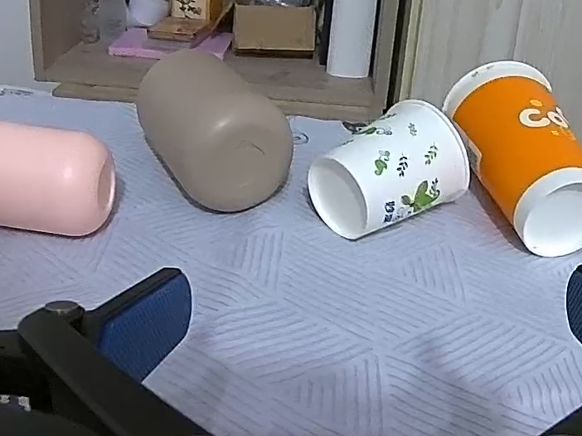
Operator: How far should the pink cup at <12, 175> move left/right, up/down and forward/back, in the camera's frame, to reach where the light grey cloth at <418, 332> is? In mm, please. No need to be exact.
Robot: 224 mm right / 77 mm down / 3 mm back.
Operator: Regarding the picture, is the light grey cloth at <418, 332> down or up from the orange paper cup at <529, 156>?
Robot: Down.
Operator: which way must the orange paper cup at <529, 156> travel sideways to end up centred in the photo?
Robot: Left.
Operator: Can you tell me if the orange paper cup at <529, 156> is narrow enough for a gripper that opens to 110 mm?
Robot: Yes.
